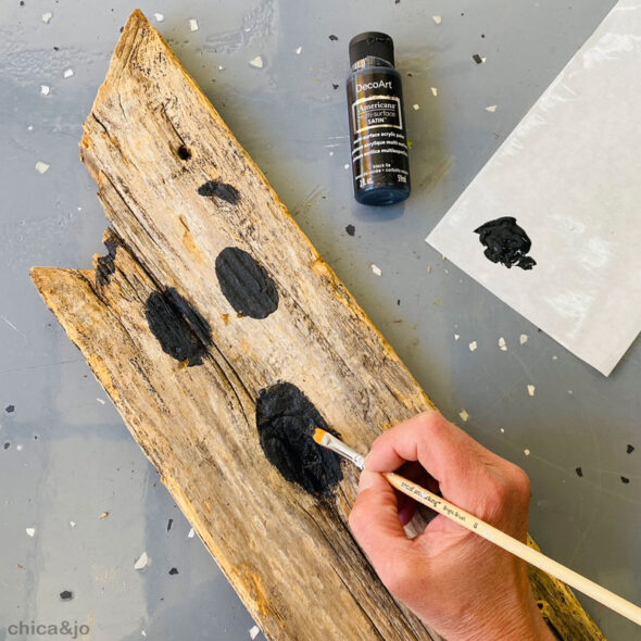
Could you tell me whether the black paint bottle would fit into a gap 0.017 m wide? Return a boolean.

false

real length of the black paint bottle?

0.110 m

Please estimate the real-world length of the black bottle cap, taking its longest visible dimension.

0.028 m

How much distance separates the camera from the black paint bottle?

0.526 m

